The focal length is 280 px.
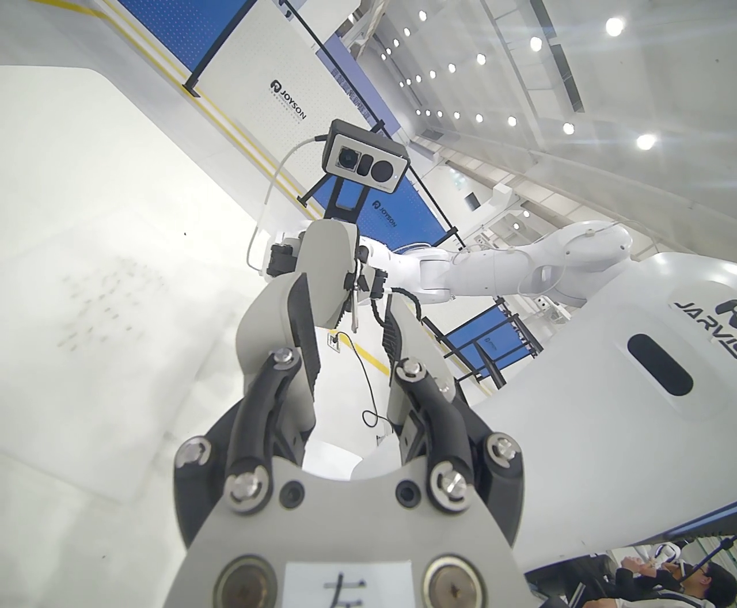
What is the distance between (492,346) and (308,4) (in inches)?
262.70

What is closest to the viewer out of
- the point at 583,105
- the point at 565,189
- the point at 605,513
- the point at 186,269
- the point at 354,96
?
the point at 605,513

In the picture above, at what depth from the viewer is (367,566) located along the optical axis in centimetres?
4.9

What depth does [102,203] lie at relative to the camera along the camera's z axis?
13.08 inches

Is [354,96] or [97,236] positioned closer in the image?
[97,236]

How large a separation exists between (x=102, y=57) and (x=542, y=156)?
23.734ft

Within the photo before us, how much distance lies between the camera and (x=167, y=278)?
13.95 inches

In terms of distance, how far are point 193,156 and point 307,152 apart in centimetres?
127.1

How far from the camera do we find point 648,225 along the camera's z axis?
4669 millimetres

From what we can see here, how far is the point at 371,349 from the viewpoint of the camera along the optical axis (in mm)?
2512

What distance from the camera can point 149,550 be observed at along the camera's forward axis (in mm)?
198

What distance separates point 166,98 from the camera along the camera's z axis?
201.9cm

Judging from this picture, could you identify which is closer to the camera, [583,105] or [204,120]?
[204,120]

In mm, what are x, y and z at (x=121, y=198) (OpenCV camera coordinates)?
(-327, -145, 361)

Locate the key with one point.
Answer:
(354,314)

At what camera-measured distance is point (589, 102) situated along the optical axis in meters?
4.194

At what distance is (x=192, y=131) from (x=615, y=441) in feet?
9.269

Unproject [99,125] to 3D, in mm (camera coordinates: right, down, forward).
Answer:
(-403, -277, 392)
